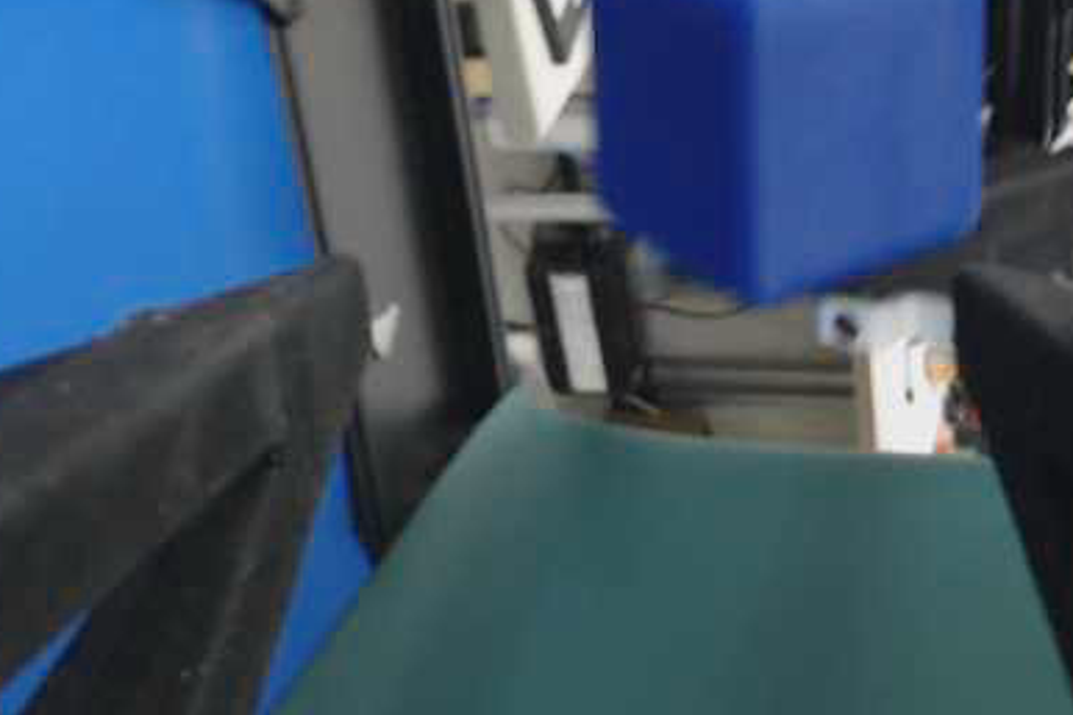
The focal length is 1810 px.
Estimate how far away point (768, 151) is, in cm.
22.0
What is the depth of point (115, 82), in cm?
61.8
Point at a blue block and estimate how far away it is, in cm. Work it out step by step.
Location: (785, 87)
Opposite edges: (600, 119), (980, 105)
Size in pixels = sqrt((980 - 600)^2 + (119 - 105)^2) = 380 px
Real size: about 5.0 cm
Distance from the camera = focal length * real size / size in pixels = 1810 * 5.0 / 380 = 23.8 cm
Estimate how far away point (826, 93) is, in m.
0.22
